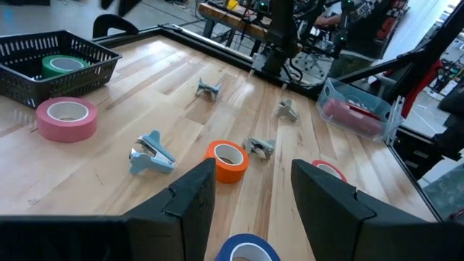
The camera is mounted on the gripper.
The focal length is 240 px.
Query: To put the green tape roll at the image centre by sliding the object itself, should it move left or right?
Result: right
Query: To hide the part of the black basket at (25, 48), which half of the photo should you cover, the right or left?
Result: left
Query: If someone wants to set a spoon beside the green tape roll on the side opposite the gripper, which side, right or left, in the camera's view should they use?
Result: left
